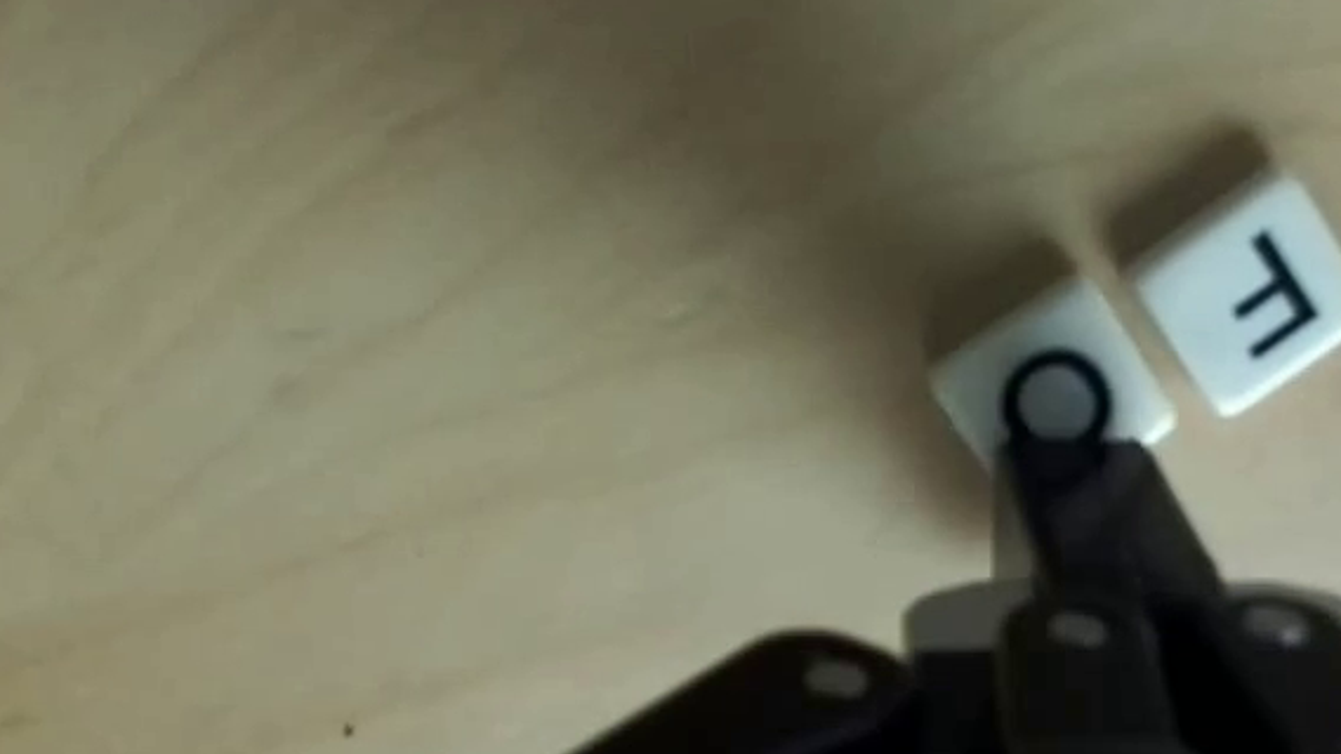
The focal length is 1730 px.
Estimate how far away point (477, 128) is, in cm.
15.6
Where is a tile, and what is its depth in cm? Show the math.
Location: (1250, 281)
Edges: (1171, 348), (1334, 240)
Span in pixels = sqrt((1334 - 1171)^2 + (348 - 240)^2) = 196 px
Real span ≈ 1.9 cm
Depth = focal length * real span / span in pixels = 1730 * 1.9 / 196 = 16.8 cm
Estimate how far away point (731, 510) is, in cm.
17.2
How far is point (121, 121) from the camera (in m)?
0.151
